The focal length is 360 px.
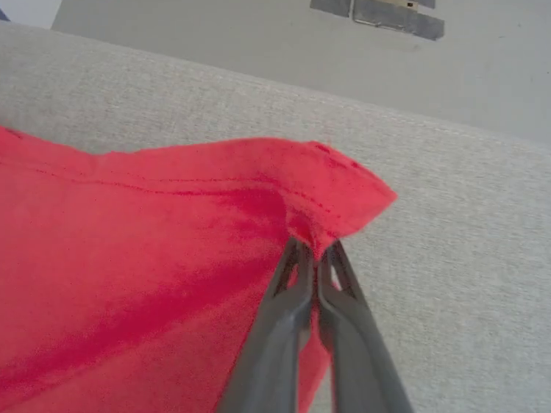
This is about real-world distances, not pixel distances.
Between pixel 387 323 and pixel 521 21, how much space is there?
805mm

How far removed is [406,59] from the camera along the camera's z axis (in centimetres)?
65.8

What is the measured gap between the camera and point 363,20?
65.8 cm

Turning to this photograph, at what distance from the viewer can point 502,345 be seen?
20.0cm

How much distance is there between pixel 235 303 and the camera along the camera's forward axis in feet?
0.61

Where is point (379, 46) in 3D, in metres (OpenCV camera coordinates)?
(0.192, -0.295, 0.656)

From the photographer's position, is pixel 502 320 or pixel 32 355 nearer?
pixel 32 355

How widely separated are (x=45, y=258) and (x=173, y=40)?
551 mm

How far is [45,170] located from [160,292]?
0.09m

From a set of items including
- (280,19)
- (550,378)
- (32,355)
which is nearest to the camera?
(32,355)

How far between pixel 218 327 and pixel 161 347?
0.092 feet

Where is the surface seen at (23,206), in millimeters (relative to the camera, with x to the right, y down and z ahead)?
(-129, 0, 193)

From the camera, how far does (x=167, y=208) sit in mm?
198

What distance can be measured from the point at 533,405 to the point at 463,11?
74.2 cm

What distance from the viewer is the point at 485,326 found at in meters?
0.20

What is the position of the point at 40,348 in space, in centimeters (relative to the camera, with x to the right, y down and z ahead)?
(-10.8, 6.6, 17.2)

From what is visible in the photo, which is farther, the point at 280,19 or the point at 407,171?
the point at 280,19

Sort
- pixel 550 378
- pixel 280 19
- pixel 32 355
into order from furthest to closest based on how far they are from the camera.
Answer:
pixel 280 19
pixel 550 378
pixel 32 355

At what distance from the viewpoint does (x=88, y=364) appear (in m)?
0.17

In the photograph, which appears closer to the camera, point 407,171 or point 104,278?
point 104,278

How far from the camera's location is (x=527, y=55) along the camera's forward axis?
68.8cm

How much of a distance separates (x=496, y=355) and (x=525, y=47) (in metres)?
0.74

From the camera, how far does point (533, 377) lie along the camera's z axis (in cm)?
19.7
